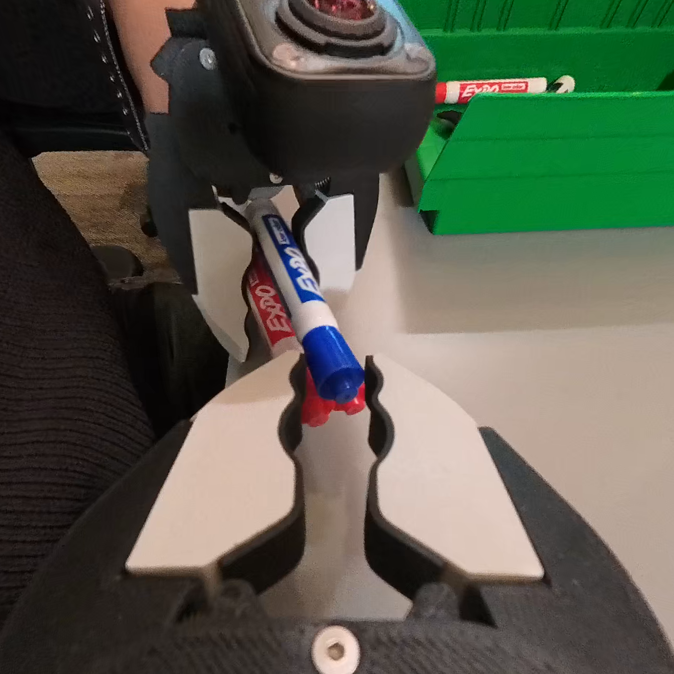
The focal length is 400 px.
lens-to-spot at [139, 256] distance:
1268 millimetres
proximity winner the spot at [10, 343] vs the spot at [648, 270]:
The spot at [10, 343]
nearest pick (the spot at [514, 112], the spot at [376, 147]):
The spot at [376, 147]
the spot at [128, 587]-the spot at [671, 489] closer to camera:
The spot at [128, 587]
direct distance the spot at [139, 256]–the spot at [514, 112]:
1266 millimetres
